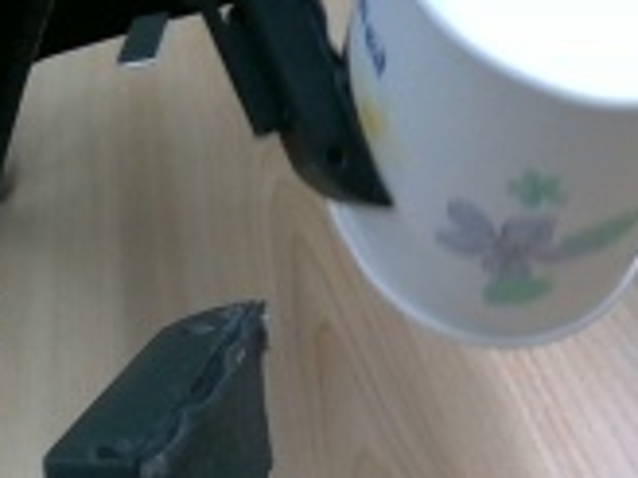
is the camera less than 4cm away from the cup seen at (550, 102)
No
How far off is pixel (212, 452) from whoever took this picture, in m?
0.078
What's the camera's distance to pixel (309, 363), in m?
0.298
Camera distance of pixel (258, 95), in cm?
14.1
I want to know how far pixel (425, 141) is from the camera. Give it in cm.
11.8
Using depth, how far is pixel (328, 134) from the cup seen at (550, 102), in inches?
1.7
